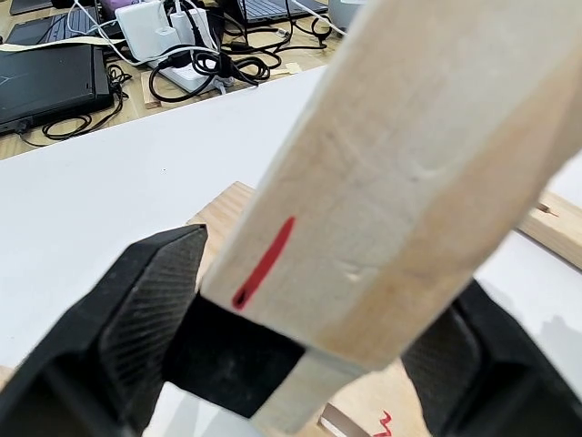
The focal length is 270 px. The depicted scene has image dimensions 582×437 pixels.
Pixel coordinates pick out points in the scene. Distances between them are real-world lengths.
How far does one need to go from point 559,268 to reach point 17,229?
496mm

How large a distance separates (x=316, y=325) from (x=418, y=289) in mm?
24

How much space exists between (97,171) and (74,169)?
3.2 cm

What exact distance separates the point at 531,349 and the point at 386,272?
27 mm

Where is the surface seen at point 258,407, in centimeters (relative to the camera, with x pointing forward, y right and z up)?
(7.6, -0.8, -5.0)

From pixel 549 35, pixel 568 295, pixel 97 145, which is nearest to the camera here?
pixel 549 35

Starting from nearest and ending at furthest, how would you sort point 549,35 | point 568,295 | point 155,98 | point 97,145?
point 549,35 → point 568,295 → point 97,145 → point 155,98

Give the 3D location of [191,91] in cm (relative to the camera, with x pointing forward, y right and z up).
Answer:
(45.7, -16.1, 22.1)

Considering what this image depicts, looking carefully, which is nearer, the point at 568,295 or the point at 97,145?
the point at 568,295

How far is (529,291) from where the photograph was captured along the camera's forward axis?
0.700ft

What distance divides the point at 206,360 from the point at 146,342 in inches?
0.67

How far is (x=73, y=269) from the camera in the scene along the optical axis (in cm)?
24.3

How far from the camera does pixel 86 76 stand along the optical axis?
0.47 m

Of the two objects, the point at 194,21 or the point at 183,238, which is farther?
the point at 194,21

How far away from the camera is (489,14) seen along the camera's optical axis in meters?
0.05

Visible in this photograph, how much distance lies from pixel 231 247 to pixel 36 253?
29.3 cm

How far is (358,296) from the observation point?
60mm

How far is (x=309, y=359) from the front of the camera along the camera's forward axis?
0.07 meters

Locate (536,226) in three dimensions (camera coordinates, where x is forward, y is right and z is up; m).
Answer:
(0.236, 0.211, -0.001)

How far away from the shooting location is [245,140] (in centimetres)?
35.7

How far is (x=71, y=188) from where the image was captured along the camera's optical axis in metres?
0.31

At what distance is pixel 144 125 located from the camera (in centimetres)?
39.1

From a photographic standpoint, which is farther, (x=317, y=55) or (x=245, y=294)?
(x=317, y=55)
